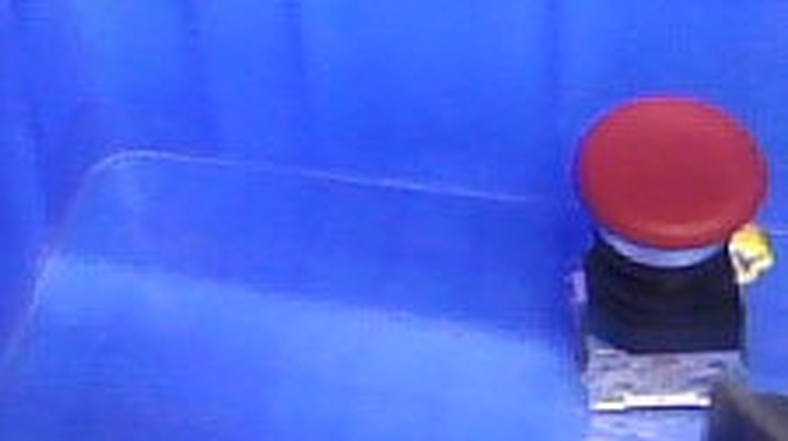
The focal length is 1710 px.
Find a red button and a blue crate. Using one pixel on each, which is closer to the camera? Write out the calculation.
Red button: pixel (667, 162), depth ≈ 34.7 cm
Blue crate: pixel (75, 162), depth ≈ 45.6 cm
Comparison: 34.7 < 45.6
Answer: red button
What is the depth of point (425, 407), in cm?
40.2
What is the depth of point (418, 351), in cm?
41.2
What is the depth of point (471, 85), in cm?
41.2
